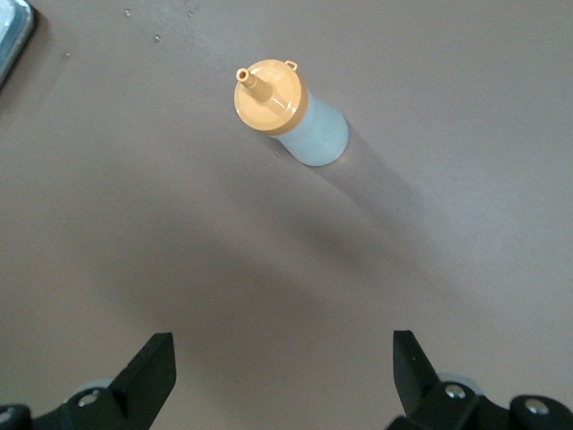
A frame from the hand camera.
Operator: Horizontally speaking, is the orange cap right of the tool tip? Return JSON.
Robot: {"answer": false}
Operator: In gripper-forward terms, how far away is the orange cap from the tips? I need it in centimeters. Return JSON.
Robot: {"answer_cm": 11.5}
